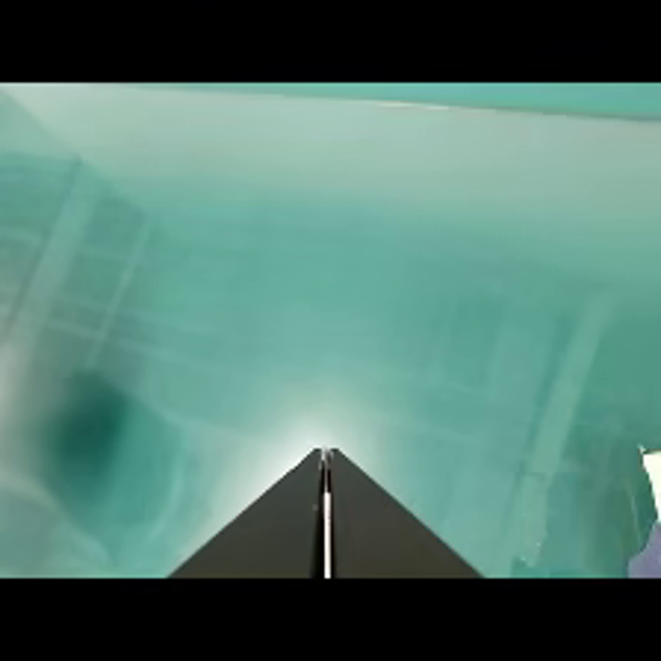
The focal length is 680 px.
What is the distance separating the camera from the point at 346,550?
0.119 m

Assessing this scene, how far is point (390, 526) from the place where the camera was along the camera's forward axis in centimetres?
12.0

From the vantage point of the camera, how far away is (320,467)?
0.504ft

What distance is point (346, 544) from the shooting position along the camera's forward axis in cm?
12.0

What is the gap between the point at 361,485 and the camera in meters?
0.141

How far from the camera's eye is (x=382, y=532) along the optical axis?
11.8 centimetres

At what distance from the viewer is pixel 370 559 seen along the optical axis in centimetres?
10.8
